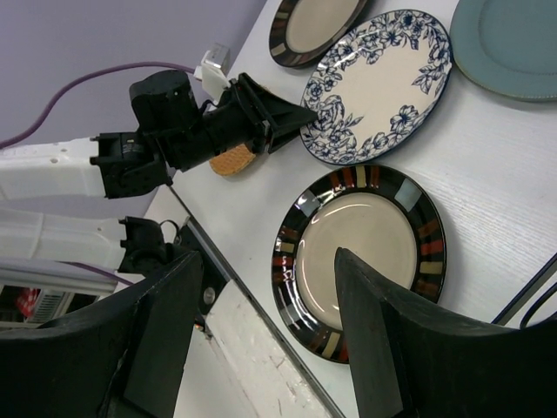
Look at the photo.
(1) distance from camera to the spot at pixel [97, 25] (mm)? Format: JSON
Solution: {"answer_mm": 622}
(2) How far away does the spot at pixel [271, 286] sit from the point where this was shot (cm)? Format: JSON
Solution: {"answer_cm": 48.0}
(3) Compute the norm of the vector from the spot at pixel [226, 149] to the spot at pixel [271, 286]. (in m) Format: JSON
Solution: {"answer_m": 0.198}
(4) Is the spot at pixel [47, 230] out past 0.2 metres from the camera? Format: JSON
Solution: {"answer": true}
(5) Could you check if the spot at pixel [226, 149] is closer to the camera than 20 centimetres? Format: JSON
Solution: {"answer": false}
